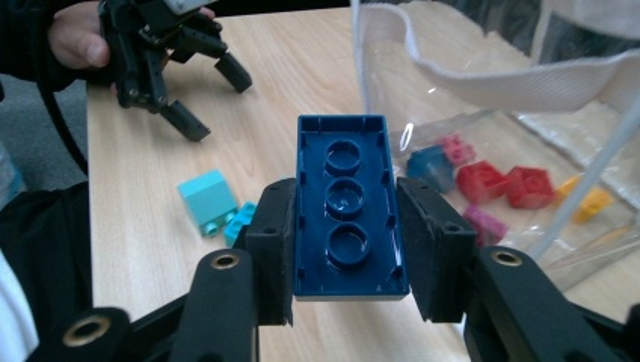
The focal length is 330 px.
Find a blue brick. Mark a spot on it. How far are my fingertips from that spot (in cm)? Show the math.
Where the fingertips would meet: pixel (345, 200), depth ≈ 11.2 cm
Blue brick: pixel (206, 192), depth ≈ 23.5 cm
Forward = object depth - fingertip depth = 23.5 - 11.2 = 12.3 cm
Right of the fingertips ≈ -9.0 cm
Down from the fingertips ≈ 0.1 cm
Straight-line distance = sqrt(forward^2 + right^2 + down^2) = sqrt(12.3^2 + (-9.0)^2 + 0.1^2) = 15.2 cm
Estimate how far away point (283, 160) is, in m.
0.304
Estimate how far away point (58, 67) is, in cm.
30.7
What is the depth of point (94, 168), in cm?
27.5
